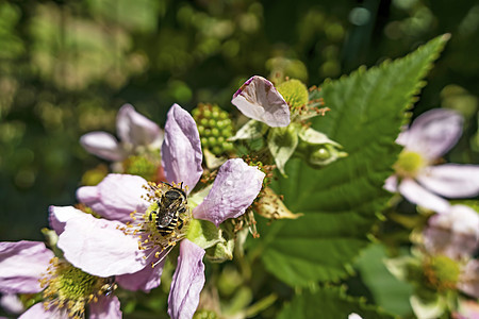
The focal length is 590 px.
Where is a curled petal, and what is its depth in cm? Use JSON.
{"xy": [100, 247], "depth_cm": 11.4}
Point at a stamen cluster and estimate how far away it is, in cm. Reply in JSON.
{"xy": [151, 222], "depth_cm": 12.4}
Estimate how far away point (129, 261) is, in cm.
11.7
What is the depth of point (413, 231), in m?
0.166
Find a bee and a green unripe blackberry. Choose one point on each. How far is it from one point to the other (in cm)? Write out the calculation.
Bee: at (170, 210), depth ≈ 11.8 cm
Green unripe blackberry: at (214, 128), depth ≈ 12.6 cm
Gap across the image ≈ 1.9 cm
Depth gap = 12.6 - 11.8 = 0.8 cm
Straight-line distance = sqrt(gap across the image^2 + depth gap^2) = sqrt(1.9^2 + 0.8^2) = 2.1 cm
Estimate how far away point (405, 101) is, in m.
0.130
